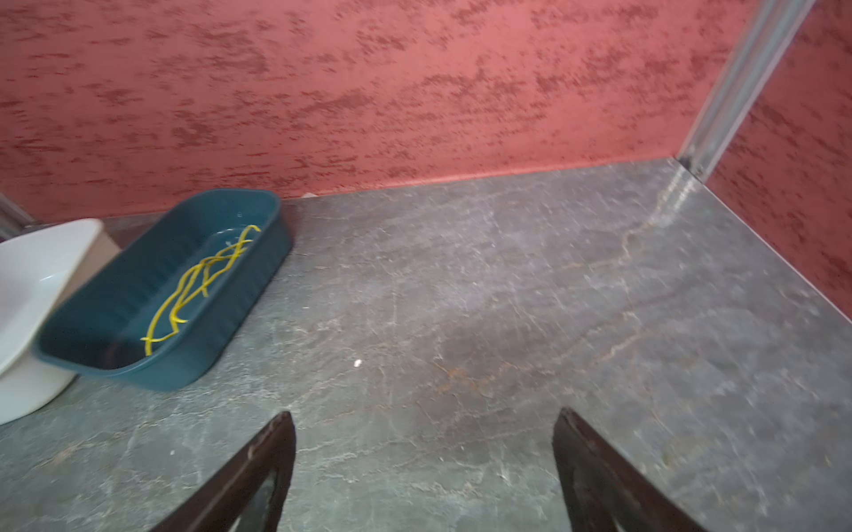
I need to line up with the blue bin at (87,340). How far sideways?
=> 34.9 cm to the left.
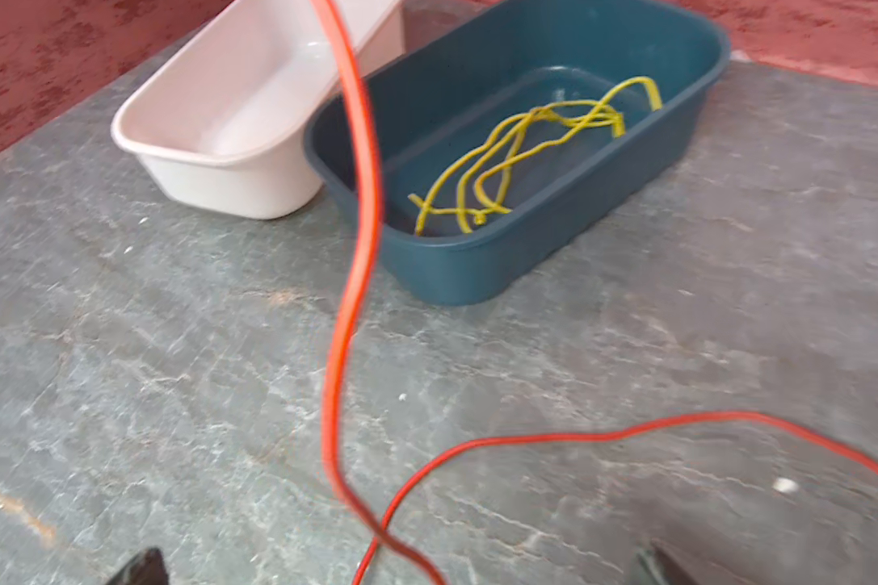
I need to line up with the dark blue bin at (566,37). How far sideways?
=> 14.0 cm to the right.
